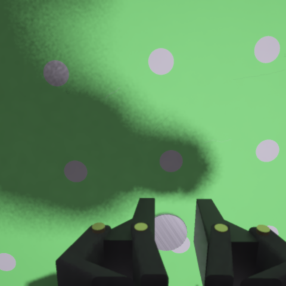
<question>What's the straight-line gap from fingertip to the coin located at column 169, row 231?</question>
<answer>Estimated at 50 mm.</answer>
